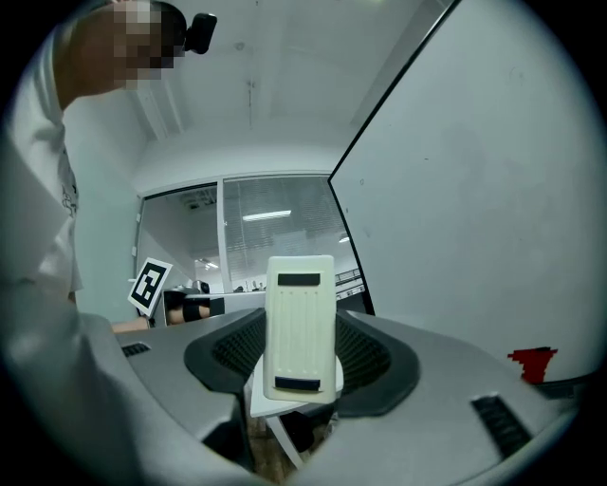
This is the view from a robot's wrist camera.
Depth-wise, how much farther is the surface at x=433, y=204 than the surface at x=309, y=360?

20.7cm

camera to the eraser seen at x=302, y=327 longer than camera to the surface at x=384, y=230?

nope

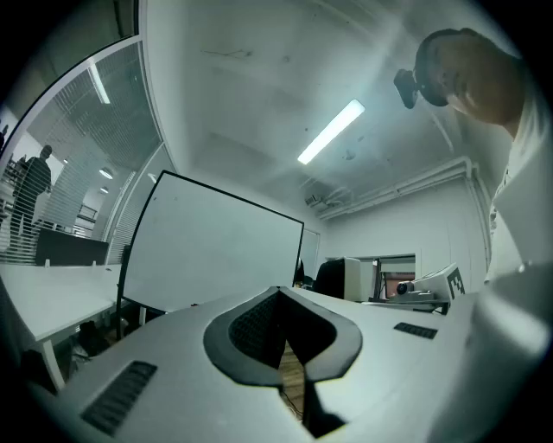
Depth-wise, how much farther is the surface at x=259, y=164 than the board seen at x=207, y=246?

216.3cm

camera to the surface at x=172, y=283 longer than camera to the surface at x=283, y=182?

nope

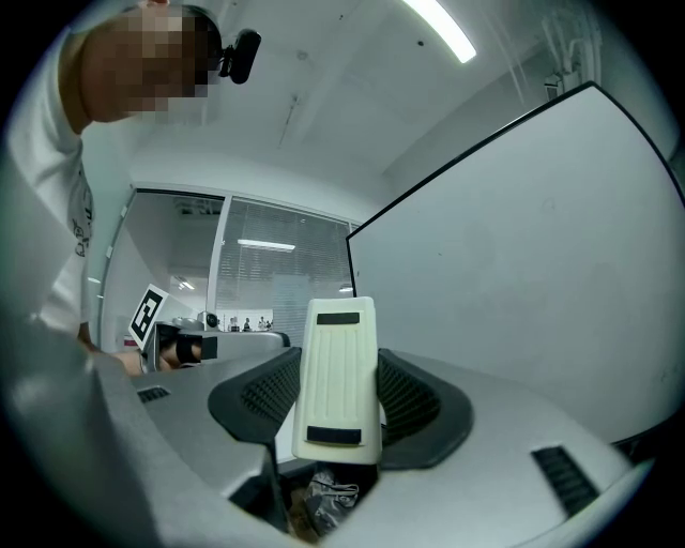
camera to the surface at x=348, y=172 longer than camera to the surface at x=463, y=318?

yep

